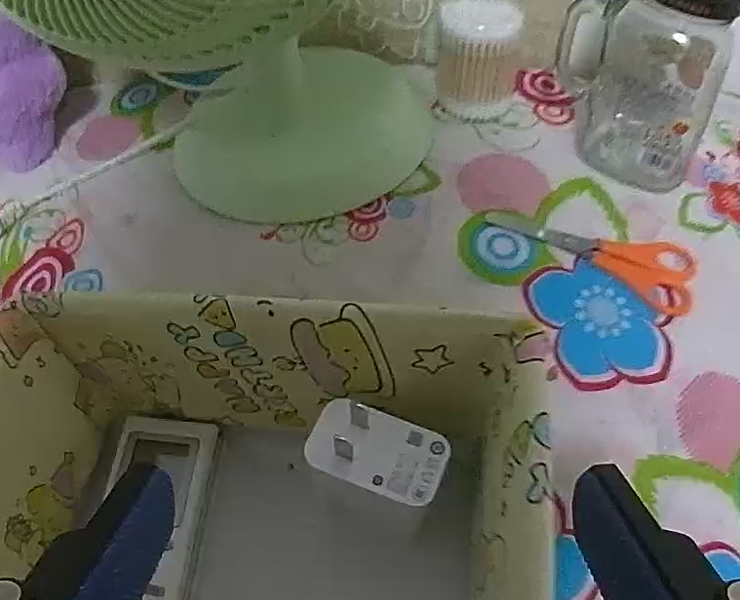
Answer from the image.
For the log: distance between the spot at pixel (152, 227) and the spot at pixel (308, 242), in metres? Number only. 0.103
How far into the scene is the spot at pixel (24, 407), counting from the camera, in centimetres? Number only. 20.4
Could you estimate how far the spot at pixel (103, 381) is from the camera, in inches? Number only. 9.3
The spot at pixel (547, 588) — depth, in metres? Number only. 0.137
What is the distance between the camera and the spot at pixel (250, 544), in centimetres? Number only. 23.3
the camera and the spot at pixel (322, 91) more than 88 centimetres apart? No
